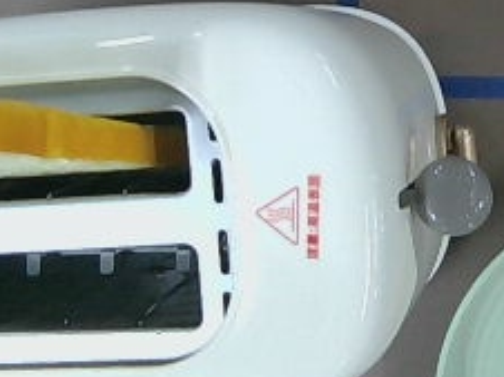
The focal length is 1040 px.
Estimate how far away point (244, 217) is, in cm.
31.0
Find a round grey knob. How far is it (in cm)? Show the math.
Position in the image: (449, 195)
Edges: (422, 171), (483, 220)
Apparent size = √((483 - 422)² + (220 - 171)²) = 78 px
Real size ≈ 2.4 cm
Distance = focal length × real size / apparent size = 1040 × 2.4 / 78 = 32.0 cm
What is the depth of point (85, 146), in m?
0.290
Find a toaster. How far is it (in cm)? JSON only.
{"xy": [235, 277], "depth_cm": 31.2}
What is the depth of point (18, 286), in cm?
38.7
